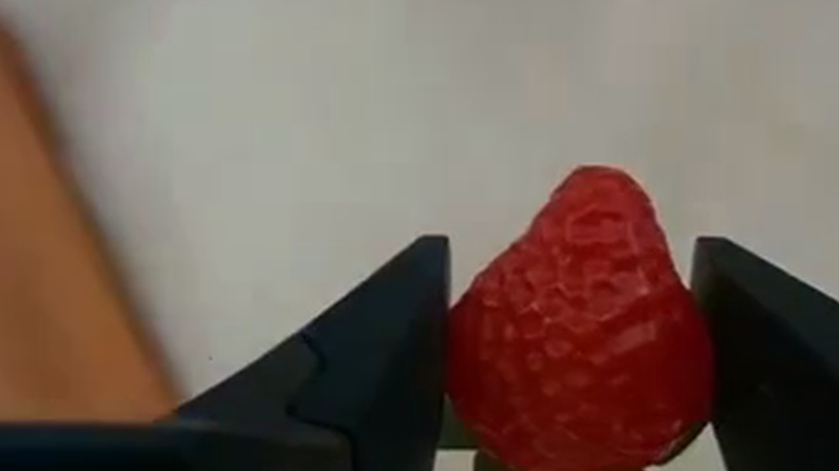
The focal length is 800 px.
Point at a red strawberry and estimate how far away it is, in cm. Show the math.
Pixel: (581, 336)
Endpoints: (450, 394), (685, 285)
Size in the image = sqrt((685 - 450)^2 + (394 - 285)^2) = 259 px
Physical size ≈ 3.1 cm
Depth = focal length * physical size / size in the image = 800 * 3.1 / 259 = 9.6 cm
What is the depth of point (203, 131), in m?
0.260
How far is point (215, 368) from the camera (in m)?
0.239
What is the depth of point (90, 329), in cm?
23.2
